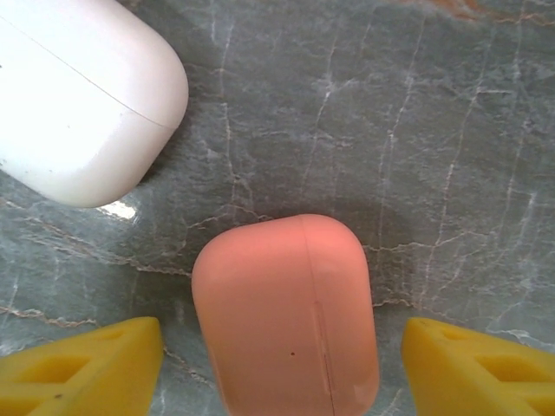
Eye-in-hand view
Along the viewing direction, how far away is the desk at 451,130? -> 91 millimeters.
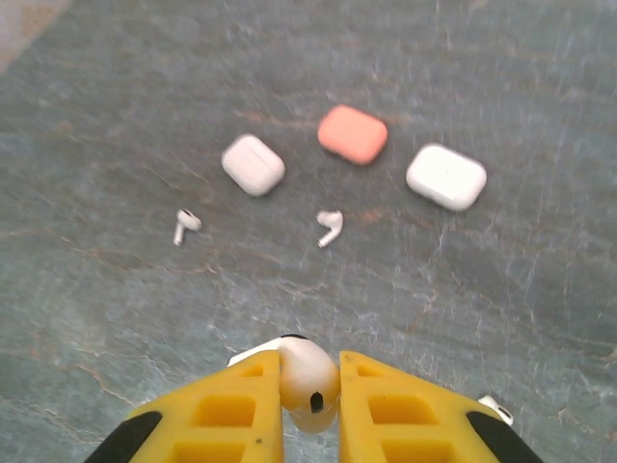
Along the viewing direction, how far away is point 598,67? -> 334 millimeters.
